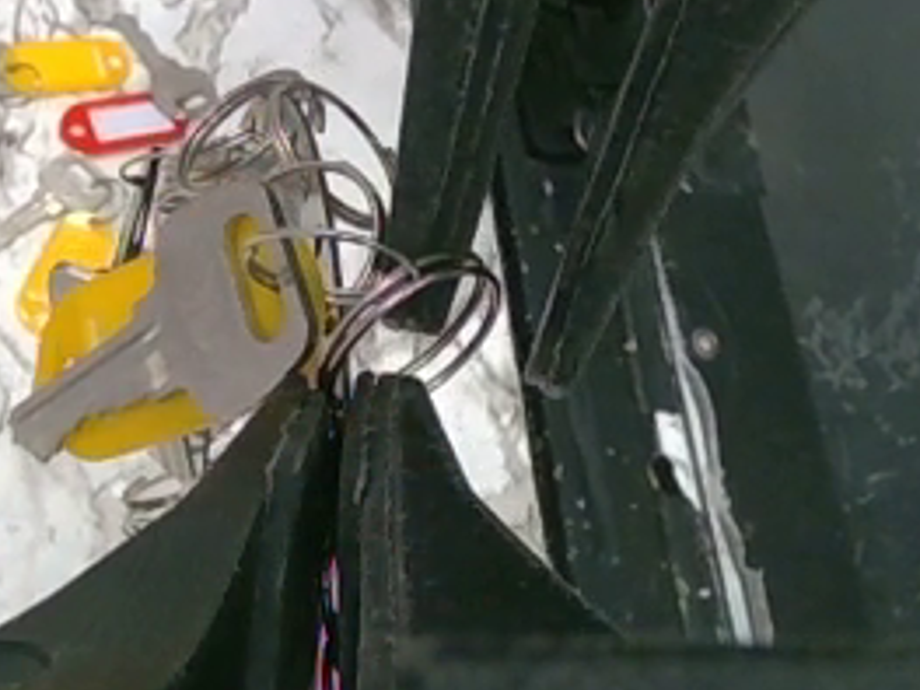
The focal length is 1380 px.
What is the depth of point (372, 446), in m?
0.12
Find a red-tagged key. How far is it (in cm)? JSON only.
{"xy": [124, 120], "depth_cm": 51.2}
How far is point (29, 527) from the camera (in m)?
0.44
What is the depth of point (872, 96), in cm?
65.6
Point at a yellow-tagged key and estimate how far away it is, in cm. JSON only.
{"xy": [85, 243], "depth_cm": 48.5}
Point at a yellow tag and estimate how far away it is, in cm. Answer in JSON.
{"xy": [85, 61], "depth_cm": 51.8}
